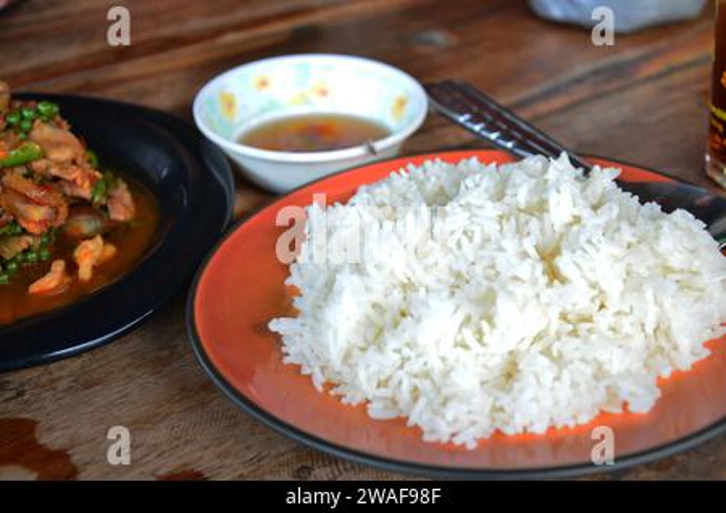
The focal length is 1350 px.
distance camera the small sauce bowl at x=307, y=97
(Unit: centimetres) Answer in JSON.
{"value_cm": 65.6}
distance camera the spot at pixel x=28, y=4
(Unit: centimetres) Answer in JSON.
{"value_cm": 81.2}
distance camera the dipping sauce at x=313, y=133
(Unit: centimetres) Answer in JSON.
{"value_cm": 63.7}
distance camera the spot at pixel x=689, y=4
(Unit: centimetres) Answer in JSON.
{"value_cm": 73.2}
distance camera the spot at pixel x=123, y=68
(Unit: centimetres) Answer in JSON.
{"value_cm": 72.6}
distance camera the spot at pixel x=299, y=28
(Unit: centimetres) Answer in JSON.
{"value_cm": 77.1}
